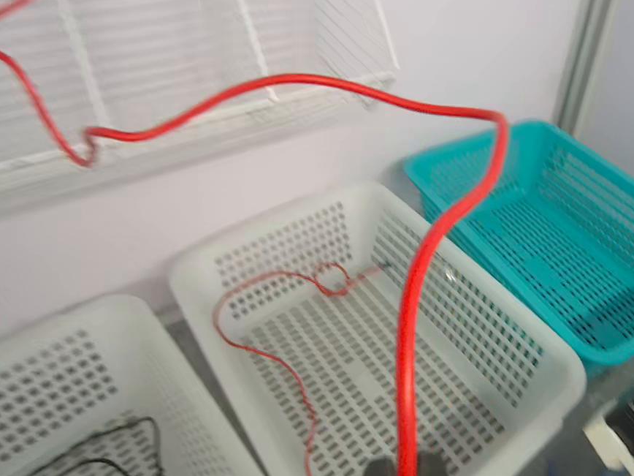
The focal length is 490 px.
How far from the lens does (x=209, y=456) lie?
424 millimetres

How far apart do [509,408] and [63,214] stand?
483 millimetres

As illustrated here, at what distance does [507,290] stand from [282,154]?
30.2 cm

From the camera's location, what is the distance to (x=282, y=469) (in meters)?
0.377

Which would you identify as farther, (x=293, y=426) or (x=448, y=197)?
(x=448, y=197)

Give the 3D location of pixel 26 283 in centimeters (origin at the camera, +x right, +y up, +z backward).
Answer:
(-28.9, -4.1, -56.1)

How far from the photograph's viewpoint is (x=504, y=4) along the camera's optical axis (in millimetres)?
607

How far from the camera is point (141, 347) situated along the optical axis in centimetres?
50.3

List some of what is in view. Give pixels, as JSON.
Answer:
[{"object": "black cable", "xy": [108, 464]}, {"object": "red cable", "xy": [407, 353]}]

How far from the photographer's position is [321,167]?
2.100 feet

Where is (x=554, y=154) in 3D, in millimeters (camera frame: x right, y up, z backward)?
(355, 116, -682)

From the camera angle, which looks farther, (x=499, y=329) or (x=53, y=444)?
(x=53, y=444)

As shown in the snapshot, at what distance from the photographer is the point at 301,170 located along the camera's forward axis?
2.062ft

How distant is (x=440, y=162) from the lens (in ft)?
2.164

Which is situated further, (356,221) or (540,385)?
(356,221)

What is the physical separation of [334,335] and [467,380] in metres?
0.156

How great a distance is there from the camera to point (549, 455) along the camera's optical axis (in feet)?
1.511

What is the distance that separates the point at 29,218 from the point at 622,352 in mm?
571
